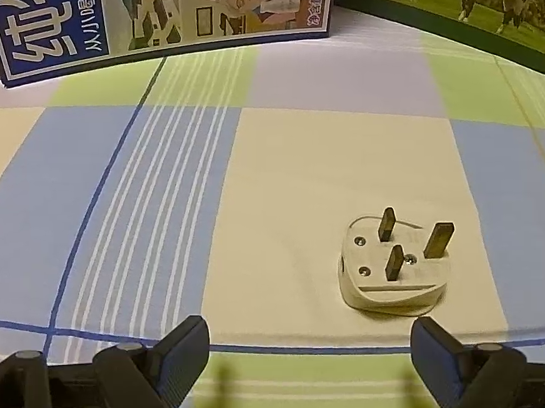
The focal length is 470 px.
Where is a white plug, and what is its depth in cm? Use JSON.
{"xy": [394, 267], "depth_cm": 19.4}
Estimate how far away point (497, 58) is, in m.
0.395
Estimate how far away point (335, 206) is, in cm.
25.5
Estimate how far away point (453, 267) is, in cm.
23.3
